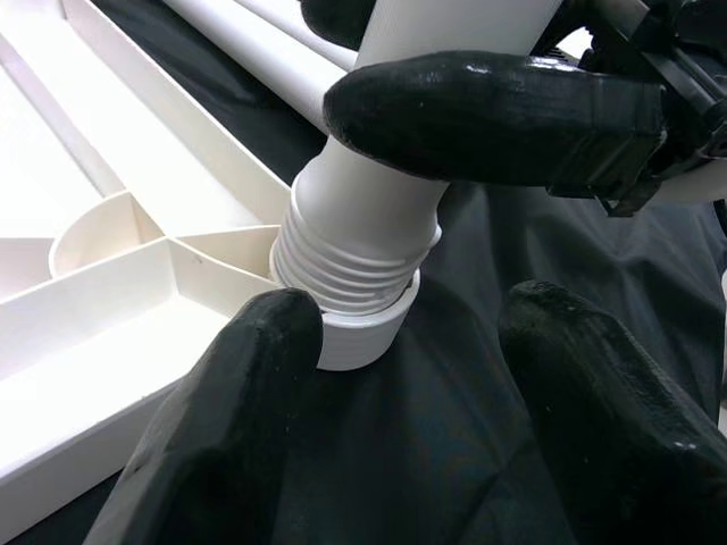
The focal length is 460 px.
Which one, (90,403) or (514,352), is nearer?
(514,352)

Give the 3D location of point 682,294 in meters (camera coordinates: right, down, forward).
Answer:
(0.182, 0.014, 0.271)

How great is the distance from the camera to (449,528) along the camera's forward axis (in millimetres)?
165

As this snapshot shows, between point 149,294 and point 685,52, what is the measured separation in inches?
7.24

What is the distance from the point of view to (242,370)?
0.216 feet

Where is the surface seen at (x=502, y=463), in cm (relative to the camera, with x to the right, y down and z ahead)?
(5.3, 7.6, 18.3)

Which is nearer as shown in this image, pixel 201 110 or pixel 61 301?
pixel 61 301

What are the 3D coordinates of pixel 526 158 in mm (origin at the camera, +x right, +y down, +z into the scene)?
(31, -22, 92)

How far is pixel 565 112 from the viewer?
0.287 feet

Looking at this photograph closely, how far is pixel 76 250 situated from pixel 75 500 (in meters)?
0.090

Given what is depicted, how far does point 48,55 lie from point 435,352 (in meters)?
0.330

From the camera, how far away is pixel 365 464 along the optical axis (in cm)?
17.5

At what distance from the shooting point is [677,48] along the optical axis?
0.104 metres

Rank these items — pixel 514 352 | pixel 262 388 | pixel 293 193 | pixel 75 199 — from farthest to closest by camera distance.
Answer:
pixel 75 199 > pixel 293 193 > pixel 514 352 > pixel 262 388

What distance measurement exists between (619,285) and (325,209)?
0.198 meters

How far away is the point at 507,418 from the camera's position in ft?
0.645

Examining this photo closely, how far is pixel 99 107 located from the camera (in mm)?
291

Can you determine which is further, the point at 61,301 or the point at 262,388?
the point at 61,301

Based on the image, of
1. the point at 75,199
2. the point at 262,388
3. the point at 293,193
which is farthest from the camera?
the point at 75,199

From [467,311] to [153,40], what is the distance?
0.284 metres

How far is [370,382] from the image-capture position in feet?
0.651

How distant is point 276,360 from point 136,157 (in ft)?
0.778

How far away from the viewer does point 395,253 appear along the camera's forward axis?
0.152m
